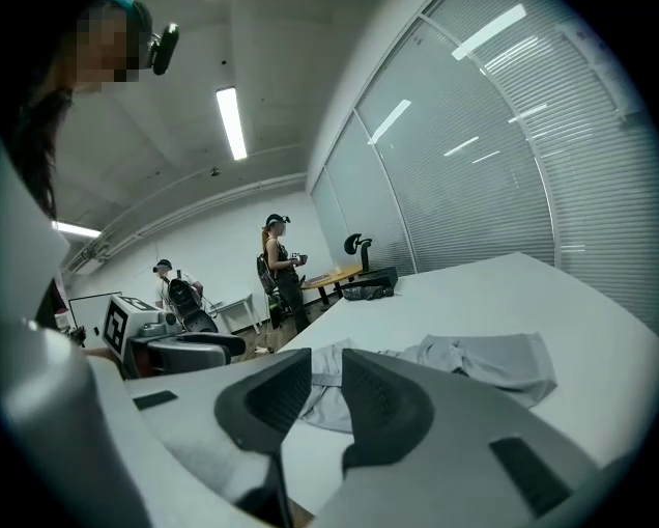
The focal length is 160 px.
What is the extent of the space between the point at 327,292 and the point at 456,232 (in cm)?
249.0

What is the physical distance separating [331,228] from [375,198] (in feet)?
4.282

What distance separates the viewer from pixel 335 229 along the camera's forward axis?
2.625 metres

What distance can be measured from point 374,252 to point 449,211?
3.411 ft

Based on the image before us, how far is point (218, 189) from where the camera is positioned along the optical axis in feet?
8.423

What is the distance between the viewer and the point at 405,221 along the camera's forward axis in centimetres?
128.8

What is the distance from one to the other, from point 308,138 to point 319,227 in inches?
65.63

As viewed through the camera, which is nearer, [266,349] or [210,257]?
[266,349]

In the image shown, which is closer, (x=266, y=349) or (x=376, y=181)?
(x=376, y=181)

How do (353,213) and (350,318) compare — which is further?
(353,213)

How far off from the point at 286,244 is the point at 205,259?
1583 mm

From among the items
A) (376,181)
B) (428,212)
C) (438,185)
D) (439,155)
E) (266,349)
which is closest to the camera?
(439,155)

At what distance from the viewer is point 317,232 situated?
10.368 feet

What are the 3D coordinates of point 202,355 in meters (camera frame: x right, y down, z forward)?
(-0.134, 0.095, 0.123)

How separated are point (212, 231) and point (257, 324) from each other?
1.954 m

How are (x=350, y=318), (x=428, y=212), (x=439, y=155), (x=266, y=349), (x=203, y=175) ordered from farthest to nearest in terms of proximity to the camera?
(x=203, y=175) → (x=266, y=349) → (x=428, y=212) → (x=439, y=155) → (x=350, y=318)

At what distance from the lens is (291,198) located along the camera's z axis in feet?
10.015

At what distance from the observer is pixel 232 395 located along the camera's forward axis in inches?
1.63

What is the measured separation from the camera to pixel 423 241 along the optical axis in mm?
1185

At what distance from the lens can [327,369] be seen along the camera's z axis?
1.124 ft

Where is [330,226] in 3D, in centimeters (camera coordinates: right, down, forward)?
(0.9, -67.1, 277.2)

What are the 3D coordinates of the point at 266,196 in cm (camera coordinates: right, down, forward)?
(-126.1, -136.1, 290.5)

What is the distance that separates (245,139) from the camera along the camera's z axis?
2143mm
